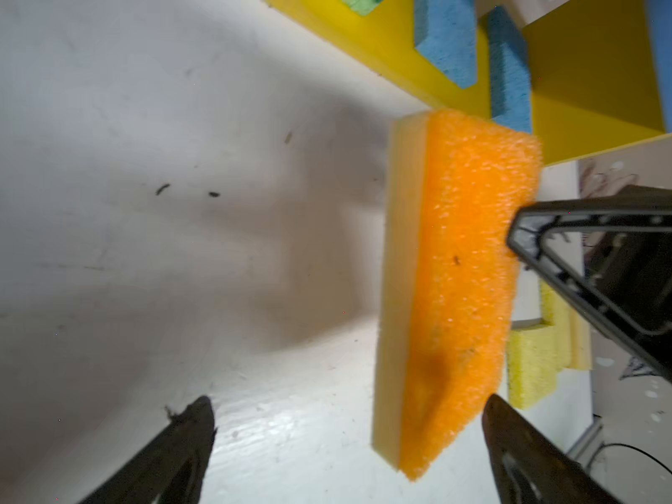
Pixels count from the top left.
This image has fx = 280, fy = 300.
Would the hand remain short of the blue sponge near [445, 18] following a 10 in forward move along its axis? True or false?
False.
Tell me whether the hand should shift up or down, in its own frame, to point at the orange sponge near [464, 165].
Up.
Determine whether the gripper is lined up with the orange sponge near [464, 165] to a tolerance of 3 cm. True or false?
False.
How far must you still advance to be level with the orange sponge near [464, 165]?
2.8 cm.
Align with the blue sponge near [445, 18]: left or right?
Right.
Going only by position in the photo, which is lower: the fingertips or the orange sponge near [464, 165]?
The fingertips.
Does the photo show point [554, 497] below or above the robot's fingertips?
Below.
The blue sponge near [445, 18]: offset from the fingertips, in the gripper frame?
8.2 cm to the right; 13.8 cm up; 21.5 cm forward.
